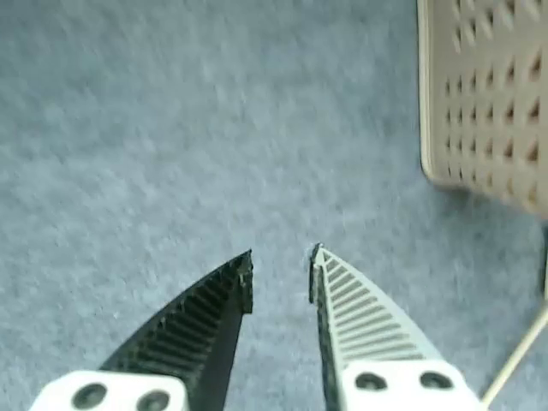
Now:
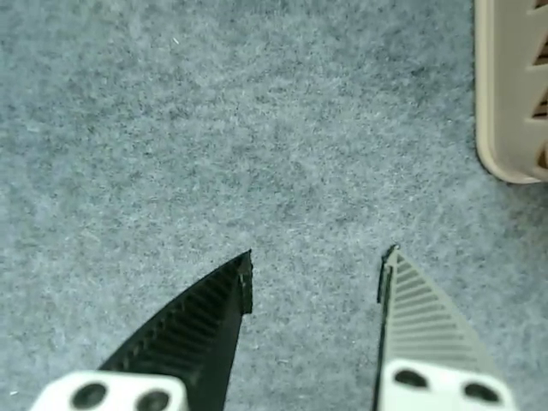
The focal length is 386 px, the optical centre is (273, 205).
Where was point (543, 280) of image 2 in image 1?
[465, 249]
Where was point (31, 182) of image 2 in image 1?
[144, 177]
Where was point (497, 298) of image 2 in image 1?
[436, 259]
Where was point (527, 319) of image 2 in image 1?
[455, 274]
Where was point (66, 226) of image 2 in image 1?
[164, 206]
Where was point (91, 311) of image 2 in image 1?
[175, 261]
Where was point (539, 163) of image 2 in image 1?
[449, 175]
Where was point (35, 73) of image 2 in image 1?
[154, 110]
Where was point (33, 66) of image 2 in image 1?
[153, 106]
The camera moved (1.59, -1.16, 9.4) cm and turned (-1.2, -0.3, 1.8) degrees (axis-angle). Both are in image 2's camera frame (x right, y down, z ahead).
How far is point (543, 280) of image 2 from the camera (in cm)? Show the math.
In image 1: (465, 249)
Lens distortion: small
Corrected for the turn = (465, 249) rotated by (1.2, 0.3, -1.8) degrees = (468, 235)
Disparity in x = 468 - 543 = -75 px
Pixels from centre = 468 - 273 = 195 px
Depth = (focal length · move right - pixels from centre · move ahead) / disparity = (386 · 1.59 - 195 · 9.4) / (-75) = (613.74 - 1833) / (-75) = -1219.26 / (-75) = 16.3 cm
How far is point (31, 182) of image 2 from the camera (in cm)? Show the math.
In image 1: (144, 177)
Lens distortion: small
Corrected for the turn = (144, 177) rotated by (1.2, 0.3, -1.8) degrees = (145, 173)
Disparity in x = 145 - 31 = 114 px
Pixels from centre = 145 - 273 = -128 px
Depth = (focal length · move right - pixels from centre · move ahead) / disparity = (386 · 1.59 - (-128) · 9.4) / 114 = (613.74 - (-1203.2)) / 114 = 1816.94 / 114 = 15.9 cm
